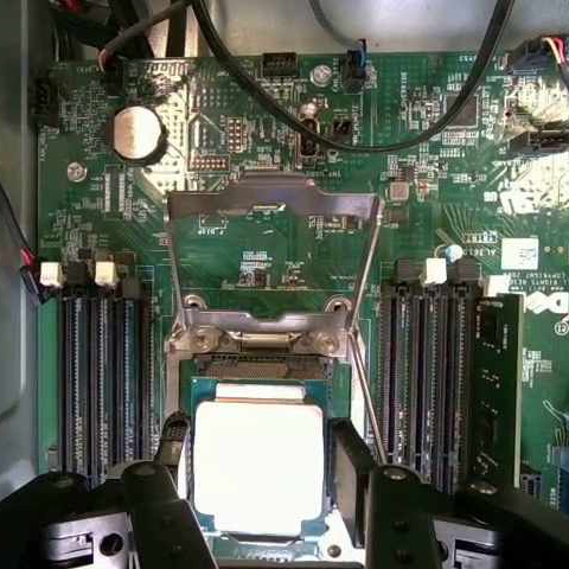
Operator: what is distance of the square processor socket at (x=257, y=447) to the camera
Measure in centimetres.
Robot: The camera is 13.9 centimetres from the square processor socket at (x=257, y=447).
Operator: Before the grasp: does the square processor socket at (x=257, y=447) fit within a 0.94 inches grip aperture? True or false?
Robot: false
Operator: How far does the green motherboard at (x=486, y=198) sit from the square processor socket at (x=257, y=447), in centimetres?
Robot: roughly 12.4 centimetres
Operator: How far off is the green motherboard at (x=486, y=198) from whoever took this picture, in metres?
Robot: Close to 0.172 metres.
